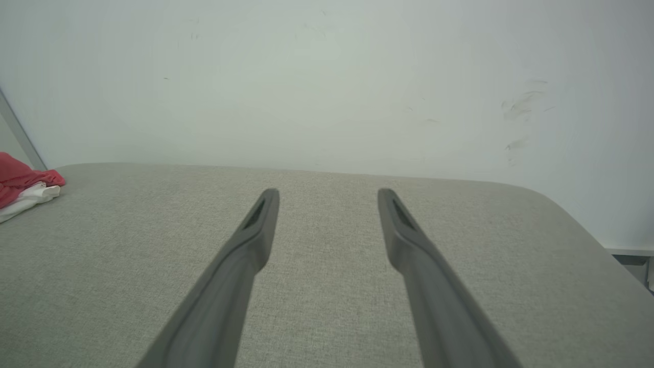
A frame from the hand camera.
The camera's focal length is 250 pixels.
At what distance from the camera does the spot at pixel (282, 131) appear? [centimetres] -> 64.2 centimetres
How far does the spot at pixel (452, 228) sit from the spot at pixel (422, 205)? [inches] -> 2.4 inches
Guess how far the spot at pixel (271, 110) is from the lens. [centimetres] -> 62.0 centimetres
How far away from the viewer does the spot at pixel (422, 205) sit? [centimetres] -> 39.5 centimetres
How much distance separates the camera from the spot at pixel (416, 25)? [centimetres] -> 49.7 centimetres
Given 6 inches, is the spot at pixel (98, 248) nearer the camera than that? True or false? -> false
